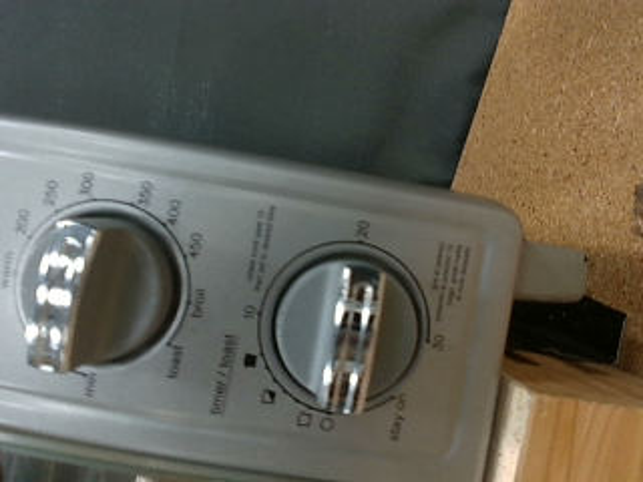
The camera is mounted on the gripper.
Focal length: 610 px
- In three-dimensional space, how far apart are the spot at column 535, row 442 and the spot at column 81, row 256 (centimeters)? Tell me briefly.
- Around 11.8 centimeters, point to point.
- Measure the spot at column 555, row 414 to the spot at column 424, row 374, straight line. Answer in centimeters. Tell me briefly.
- That's roughly 3.4 centimeters.
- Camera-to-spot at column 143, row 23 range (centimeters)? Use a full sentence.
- The camera is 40.6 centimeters from the spot at column 143, row 23.
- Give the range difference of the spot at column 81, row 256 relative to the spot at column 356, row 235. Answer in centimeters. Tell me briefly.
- Depth difference is -2.2 centimeters.
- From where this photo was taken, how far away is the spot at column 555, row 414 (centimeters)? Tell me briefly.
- It's about 15.7 centimeters away.
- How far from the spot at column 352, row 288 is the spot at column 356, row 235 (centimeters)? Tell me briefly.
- 2.1 centimeters
